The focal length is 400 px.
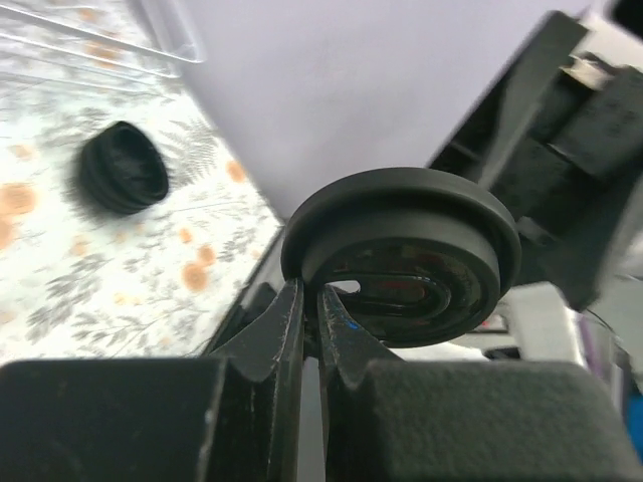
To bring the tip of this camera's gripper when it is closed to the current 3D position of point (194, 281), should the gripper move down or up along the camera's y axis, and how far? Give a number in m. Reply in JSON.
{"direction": "down", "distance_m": 0.028}

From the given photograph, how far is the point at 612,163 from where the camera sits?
19.9 cm

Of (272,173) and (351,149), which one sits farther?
(272,173)

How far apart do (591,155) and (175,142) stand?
0.495 meters

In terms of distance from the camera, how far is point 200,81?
63.2 centimetres

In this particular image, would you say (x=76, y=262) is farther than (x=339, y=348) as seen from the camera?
Yes

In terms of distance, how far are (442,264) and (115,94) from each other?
0.500 m

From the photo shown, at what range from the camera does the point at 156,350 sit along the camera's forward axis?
1.369 feet

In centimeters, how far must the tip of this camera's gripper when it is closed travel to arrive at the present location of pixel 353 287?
1.7

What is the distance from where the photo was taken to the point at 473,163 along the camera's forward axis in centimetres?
19.2

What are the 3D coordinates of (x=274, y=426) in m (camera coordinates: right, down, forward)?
(-0.007, 0.032, 0.068)

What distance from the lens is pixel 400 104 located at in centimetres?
58.9

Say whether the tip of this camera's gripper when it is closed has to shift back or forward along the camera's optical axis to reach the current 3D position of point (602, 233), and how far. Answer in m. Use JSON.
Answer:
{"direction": "forward", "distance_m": 0.024}

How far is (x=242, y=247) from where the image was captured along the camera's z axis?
59.5 centimetres

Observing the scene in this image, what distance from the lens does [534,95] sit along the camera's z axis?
0.580 ft

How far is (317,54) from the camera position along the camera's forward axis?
57.7 centimetres

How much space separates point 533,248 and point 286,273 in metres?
0.153

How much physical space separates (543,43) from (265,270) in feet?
1.627

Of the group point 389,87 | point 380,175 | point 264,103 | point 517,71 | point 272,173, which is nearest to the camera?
point 380,175

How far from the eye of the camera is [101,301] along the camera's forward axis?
0.385 metres

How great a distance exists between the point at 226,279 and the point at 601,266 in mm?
453

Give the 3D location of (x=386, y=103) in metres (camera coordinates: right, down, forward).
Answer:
(0.110, -0.212, 0.593)

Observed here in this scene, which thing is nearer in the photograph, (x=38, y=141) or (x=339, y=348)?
(x=339, y=348)

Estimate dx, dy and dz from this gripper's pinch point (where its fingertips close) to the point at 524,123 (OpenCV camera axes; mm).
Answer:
(95, -72, 23)

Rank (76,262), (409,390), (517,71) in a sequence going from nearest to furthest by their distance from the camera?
(409,390) → (517,71) → (76,262)

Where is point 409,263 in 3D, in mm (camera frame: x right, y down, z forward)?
(32, 6, 132)

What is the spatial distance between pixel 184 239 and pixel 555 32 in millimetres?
436
